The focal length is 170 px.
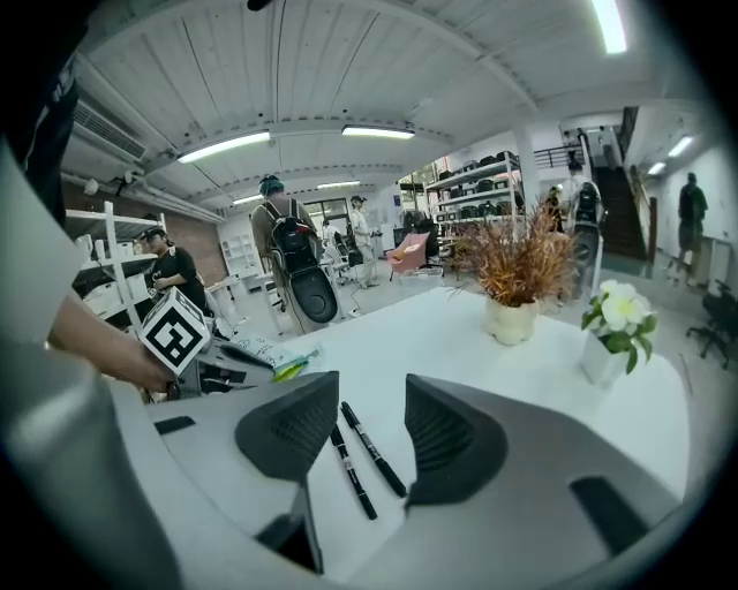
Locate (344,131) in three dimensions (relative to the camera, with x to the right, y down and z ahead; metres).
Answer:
(-0.381, -2.200, 1.880)

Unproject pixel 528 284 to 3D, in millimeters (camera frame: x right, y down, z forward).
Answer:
(238, -13, 214)

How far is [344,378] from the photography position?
29.5 cm

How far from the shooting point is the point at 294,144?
2.386 metres

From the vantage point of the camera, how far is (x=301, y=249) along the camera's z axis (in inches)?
48.62

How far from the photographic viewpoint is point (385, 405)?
229mm

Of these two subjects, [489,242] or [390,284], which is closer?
[489,242]

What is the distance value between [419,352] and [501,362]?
0.152 metres

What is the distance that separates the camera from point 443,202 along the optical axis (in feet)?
10.594

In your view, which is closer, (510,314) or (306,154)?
(510,314)

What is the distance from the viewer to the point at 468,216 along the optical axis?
9.376ft

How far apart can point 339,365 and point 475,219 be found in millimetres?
3417

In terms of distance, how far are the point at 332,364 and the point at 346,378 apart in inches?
2.13

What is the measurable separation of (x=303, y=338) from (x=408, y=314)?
0.299 m

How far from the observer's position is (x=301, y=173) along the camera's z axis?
359.1 cm

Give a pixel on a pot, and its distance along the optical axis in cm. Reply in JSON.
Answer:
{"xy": [511, 323], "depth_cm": 26.9}

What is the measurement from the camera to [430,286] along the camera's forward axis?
8.037 ft

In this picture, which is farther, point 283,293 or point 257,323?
point 257,323
